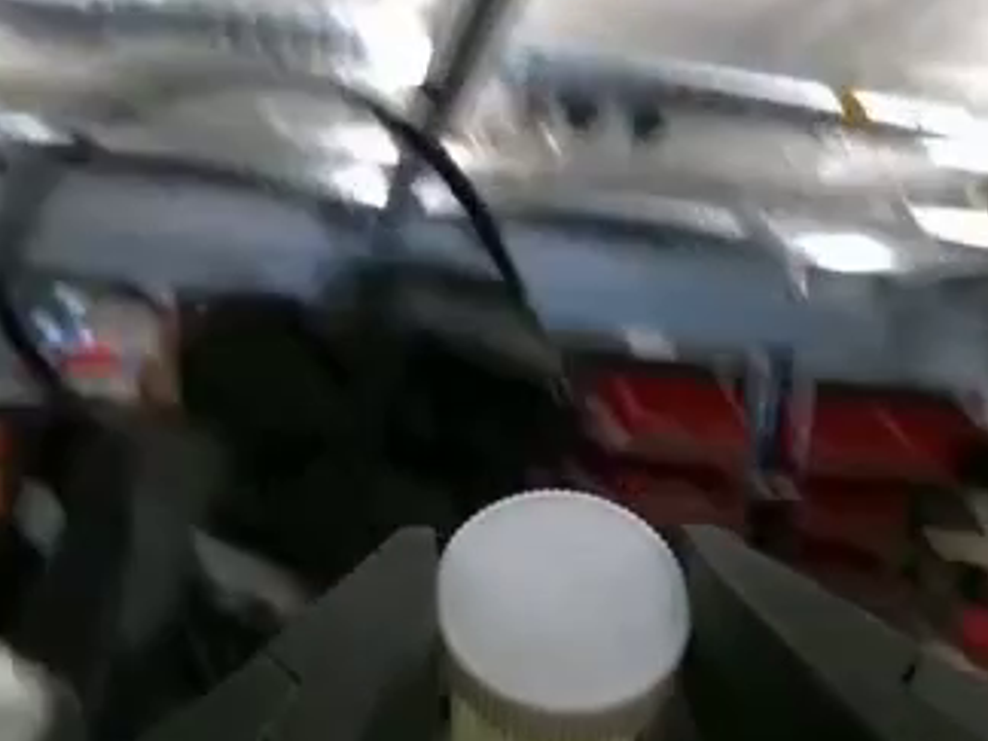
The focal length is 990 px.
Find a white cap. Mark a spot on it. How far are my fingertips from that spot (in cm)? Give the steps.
Where the fingertips would meet: at (553, 564), depth ≈ 10.9 cm
White cap: at (562, 593), depth ≈ 9.8 cm
Ahead = object depth - fingertip depth = 9.8 - 10.9 = -1.1 cm
Right of the fingertips ≈ 0.0 cm
Down from the fingertips ≈ 0.1 cm
Distance = √(ahead² + right² + down²) = √((-1.1)² + 0.0² + 0.1²) = 1.1 cm
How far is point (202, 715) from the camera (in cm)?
6.4
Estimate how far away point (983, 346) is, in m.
5.203
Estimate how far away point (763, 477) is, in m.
4.656
